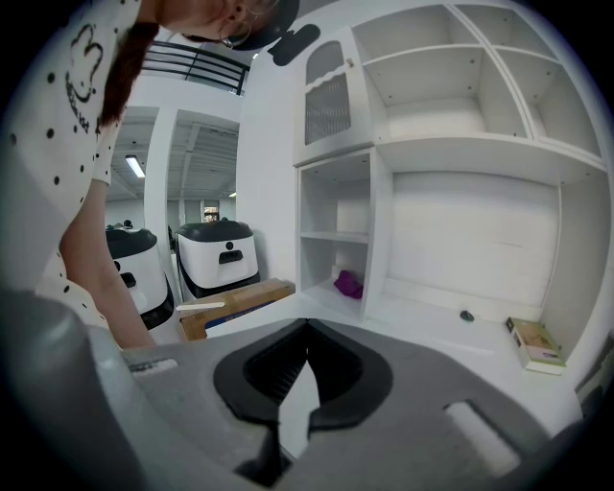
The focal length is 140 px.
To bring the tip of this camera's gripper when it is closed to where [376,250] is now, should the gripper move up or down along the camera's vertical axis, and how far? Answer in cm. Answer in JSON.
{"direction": "up", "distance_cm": 3.7}

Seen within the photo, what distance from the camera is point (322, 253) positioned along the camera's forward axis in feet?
2.114

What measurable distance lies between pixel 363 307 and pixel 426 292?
28.5 cm

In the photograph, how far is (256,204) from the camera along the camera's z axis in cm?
120.6

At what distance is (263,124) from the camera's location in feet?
3.401

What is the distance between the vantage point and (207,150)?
2144mm

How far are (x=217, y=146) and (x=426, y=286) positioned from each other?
335.9 centimetres

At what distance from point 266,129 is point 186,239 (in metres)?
1.051

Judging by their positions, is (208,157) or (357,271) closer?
(357,271)

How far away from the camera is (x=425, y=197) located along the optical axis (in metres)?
0.424

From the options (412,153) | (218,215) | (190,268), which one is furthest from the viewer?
(218,215)

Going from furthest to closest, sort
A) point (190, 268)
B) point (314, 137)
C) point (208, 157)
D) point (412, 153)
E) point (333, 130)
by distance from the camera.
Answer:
point (208, 157) > point (190, 268) > point (314, 137) > point (333, 130) > point (412, 153)

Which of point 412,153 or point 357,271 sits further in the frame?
point 357,271

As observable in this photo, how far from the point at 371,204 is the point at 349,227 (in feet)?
1.021

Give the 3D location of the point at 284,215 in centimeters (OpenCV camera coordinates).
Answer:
(-16.7, -19.6, 93.5)

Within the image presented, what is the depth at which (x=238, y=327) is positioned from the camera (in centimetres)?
36.0

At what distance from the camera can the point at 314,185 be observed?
54.5cm

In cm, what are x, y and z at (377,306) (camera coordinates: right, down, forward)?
(23.7, 21.5, 46.0)

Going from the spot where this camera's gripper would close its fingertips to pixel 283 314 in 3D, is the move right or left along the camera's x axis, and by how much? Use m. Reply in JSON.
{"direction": "left", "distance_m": 0.078}

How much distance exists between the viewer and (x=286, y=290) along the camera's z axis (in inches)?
33.46

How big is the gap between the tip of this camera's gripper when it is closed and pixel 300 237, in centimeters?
43.0

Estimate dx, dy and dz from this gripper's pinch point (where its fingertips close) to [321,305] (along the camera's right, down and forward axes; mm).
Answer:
(49, 160, 381)

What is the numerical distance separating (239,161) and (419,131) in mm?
1726

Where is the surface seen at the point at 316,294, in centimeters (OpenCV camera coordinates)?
(2.5, 19.8, 55.7)

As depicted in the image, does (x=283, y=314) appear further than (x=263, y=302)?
No

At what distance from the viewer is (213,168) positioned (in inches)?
116.31

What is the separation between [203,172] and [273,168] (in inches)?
138.62
